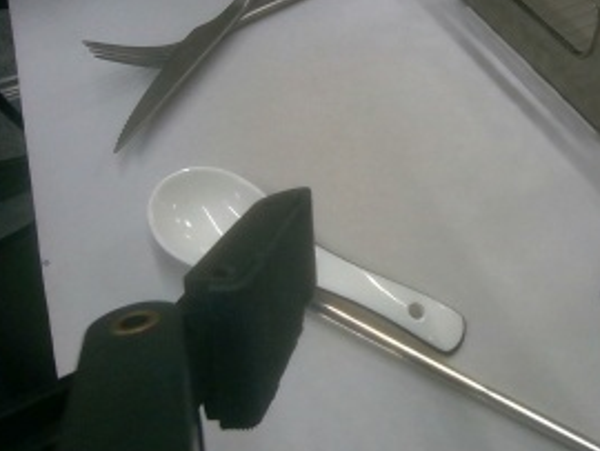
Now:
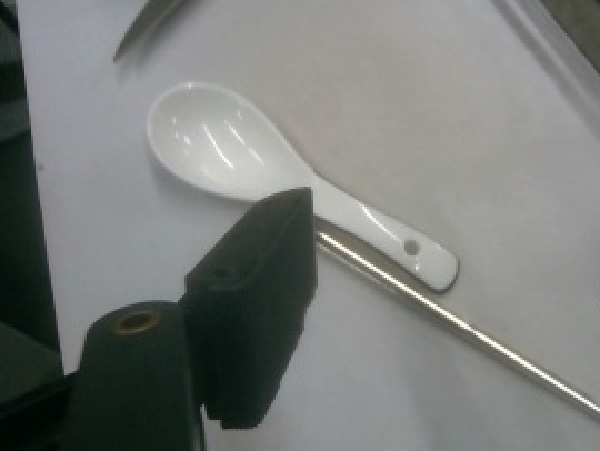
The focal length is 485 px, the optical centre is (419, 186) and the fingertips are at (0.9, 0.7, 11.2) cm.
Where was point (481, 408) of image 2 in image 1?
out of view
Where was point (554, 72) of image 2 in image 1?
[540, 120]
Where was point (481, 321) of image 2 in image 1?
[493, 379]
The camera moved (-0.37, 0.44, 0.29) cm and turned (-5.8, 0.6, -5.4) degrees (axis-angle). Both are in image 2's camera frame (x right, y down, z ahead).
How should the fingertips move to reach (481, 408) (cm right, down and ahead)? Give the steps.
Match in image 1: out of view, so can't triangulate
Depth ≈ 16.5 cm
Right of the camera = (x - centre x) * depth / focal length = (481 - 419) * 16.5 / 485 = 2.1 cm
Down from the camera = (y - centre y) * depth / focal length = (408 - 186) * 16.5 / 485 = 7.6 cm
From the fingertips = (right, down, depth) - fingertips = (2.1, 7.6, 16.5) - (0.9, 0.7, 11.2) = (1.2, 6.9, 5.3) cm
Between the fingers? no
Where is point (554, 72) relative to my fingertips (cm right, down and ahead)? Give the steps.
Match in image 1: (540, 120)
Lens distortion: small
Corrected for the turn = (540, 120) rotated by (5.8, -0.6, 5.4) degrees = (545, 81)
Parallax in x = 545 - 554 = -9 px, too small to triangulate
Depth ≈ 24.3 cm
Right of the camera = (x - centre x) * depth / focal length = (554 - 419) * 24.3 / 485 = 6.8 cm
Down from the camera = (y - centre y) * depth / focal length = (72 - 186) * 24.3 / 485 = -5.7 cm
From the fingertips = (right, down, depth) - fingertips = (6.8, -5.7, 24.3) - (0.9, 0.7, 11.2) = (5.9, -6.4, 13.1) cm
Between the fingers? no
